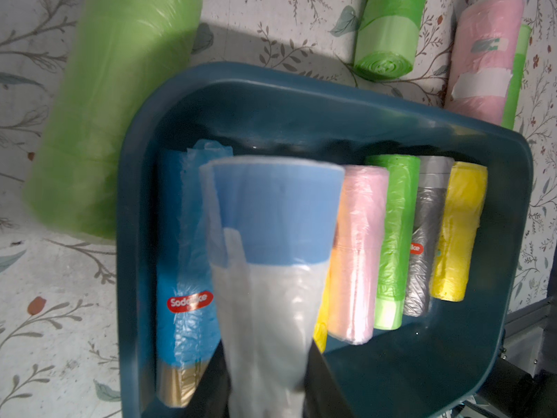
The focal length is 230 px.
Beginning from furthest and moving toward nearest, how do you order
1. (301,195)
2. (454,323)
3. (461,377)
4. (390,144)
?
(454,323)
(461,377)
(390,144)
(301,195)

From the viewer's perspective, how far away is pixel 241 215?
64 mm

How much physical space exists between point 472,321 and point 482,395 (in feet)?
0.534

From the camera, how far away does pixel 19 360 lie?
13.4cm

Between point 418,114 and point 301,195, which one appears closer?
point 301,195

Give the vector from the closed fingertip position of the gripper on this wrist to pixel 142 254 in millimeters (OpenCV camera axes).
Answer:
(-55, -31, 5)

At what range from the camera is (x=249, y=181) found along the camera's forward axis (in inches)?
2.52

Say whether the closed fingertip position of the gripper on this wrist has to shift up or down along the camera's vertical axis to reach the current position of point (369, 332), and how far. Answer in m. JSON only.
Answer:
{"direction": "down", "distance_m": 0.042}

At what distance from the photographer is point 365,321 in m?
0.188

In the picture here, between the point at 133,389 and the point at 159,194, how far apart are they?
0.086 meters

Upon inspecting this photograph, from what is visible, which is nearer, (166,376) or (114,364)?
(166,376)

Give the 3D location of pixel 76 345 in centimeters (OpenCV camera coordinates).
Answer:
(-13.4, 8.4, 14.7)

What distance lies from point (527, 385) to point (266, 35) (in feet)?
1.635

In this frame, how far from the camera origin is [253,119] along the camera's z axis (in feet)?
0.499

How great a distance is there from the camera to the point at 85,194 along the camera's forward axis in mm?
97

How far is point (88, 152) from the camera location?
0.096m

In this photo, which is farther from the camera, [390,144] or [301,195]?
[390,144]

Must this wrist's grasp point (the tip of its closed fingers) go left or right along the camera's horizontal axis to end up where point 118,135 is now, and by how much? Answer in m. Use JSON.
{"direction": "left", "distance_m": 0.066}

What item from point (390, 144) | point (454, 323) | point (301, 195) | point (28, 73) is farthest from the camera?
point (454, 323)

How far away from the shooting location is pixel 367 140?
21.3 centimetres

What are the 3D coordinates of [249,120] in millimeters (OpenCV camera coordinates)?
(-20, -54, 153)

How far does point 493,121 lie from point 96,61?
0.329 metres

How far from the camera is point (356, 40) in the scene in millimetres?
211

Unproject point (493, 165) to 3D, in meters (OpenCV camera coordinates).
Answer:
(0.218, -0.042, 0.253)

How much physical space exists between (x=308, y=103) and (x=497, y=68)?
0.761ft

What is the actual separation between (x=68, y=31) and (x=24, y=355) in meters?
0.182

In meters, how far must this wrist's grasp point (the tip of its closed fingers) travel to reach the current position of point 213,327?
0.058
